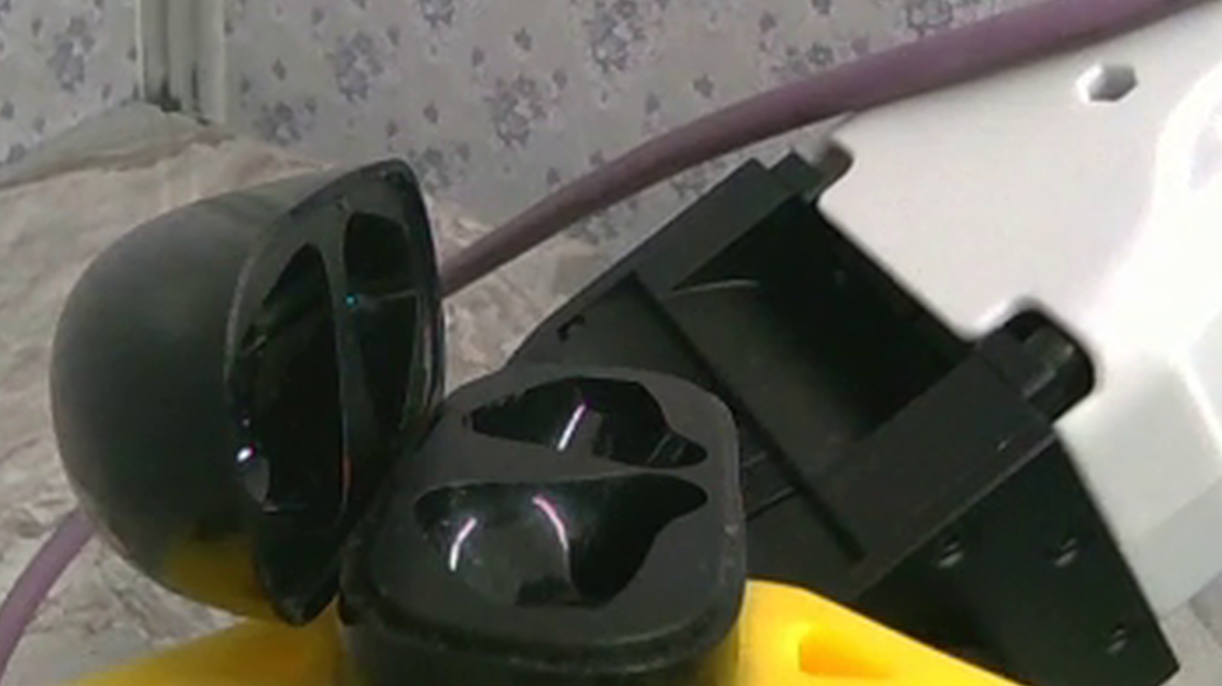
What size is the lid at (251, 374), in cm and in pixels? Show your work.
Physical span: about 2.2 cm
Endpoints: (218, 196), (297, 620)
Apparent span = sqrt((297 - 218)^2 + (620 - 196)^2) = 431 px
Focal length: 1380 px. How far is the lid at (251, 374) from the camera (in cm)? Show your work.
Depth = focal length * physical span / apparent span = 1380 * 2.2 / 431 = 7.0 cm
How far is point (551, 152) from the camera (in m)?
0.857
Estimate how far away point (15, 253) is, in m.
0.712
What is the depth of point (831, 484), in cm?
15.5
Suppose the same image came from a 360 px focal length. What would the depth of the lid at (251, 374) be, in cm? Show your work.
Depth = focal length * physical span / apparent span = 360 * 2.2 / 431 = 1.8 cm
